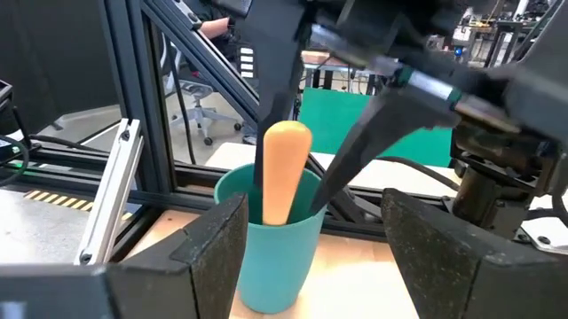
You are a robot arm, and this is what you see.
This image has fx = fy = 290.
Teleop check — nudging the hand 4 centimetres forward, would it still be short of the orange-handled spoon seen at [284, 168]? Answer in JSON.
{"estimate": false}
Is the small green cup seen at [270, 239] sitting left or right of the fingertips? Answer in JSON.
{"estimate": "left"}
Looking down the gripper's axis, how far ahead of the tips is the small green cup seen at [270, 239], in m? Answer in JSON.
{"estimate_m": 0.052}
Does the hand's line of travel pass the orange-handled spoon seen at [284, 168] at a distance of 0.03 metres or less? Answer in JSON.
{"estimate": true}
